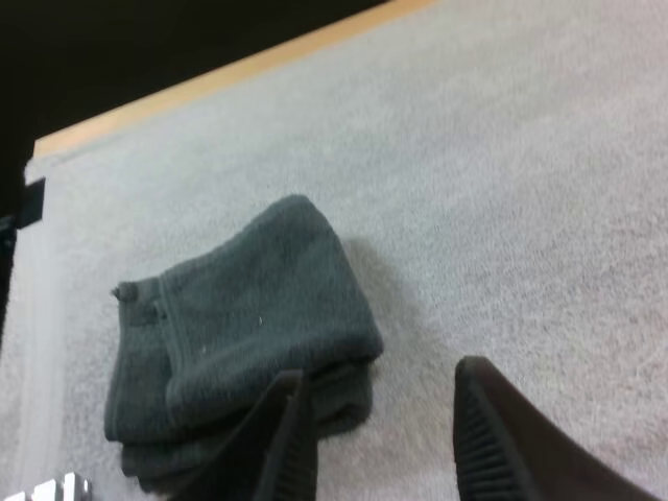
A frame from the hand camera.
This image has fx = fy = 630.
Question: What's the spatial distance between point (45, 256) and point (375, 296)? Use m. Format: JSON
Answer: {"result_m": 0.307}

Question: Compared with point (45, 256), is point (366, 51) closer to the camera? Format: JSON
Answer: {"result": false}

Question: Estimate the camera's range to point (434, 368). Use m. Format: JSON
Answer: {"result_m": 0.358}

